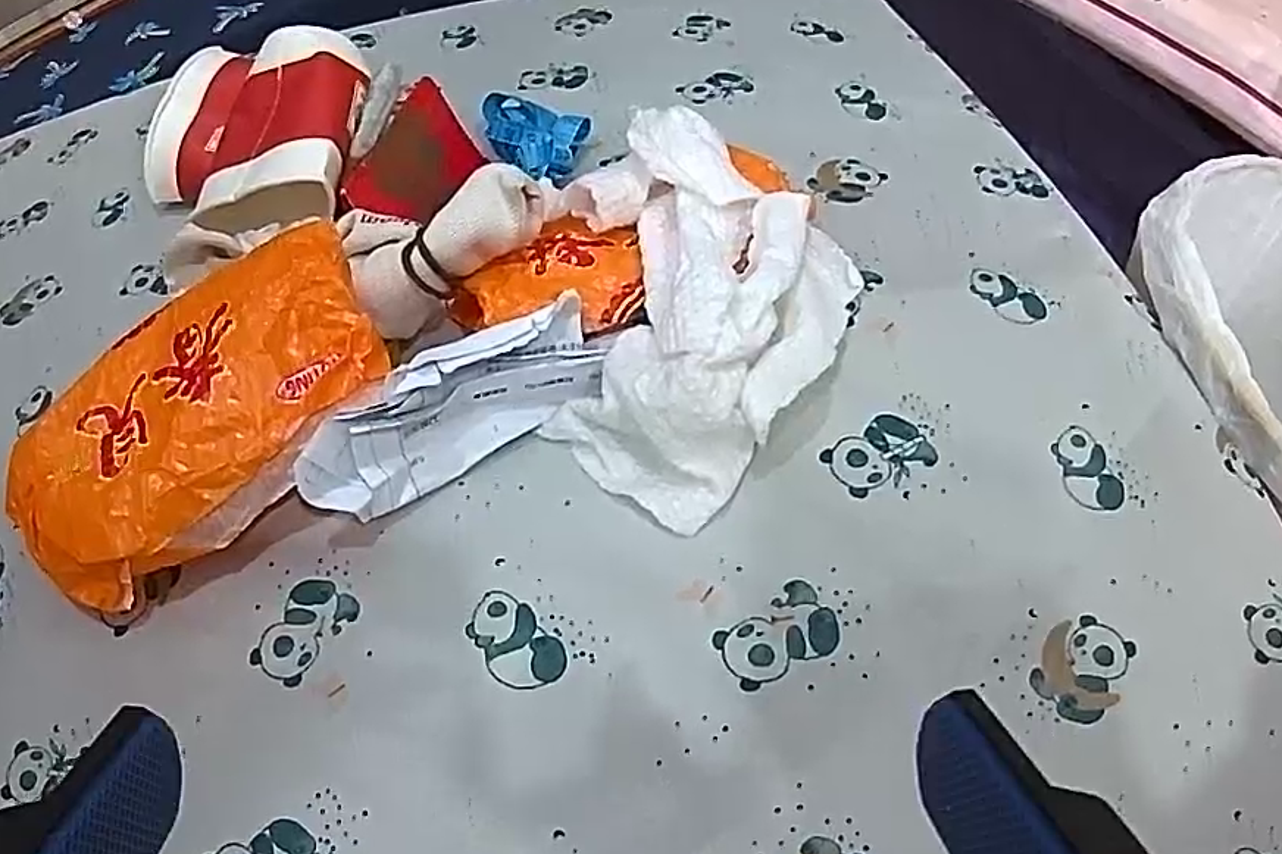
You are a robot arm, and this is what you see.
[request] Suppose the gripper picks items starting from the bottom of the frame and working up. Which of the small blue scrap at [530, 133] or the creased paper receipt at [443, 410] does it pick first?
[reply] The creased paper receipt
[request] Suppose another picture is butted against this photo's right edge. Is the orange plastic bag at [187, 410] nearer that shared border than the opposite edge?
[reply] No
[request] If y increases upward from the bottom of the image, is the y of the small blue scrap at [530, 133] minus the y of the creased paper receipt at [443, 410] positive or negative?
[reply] Positive
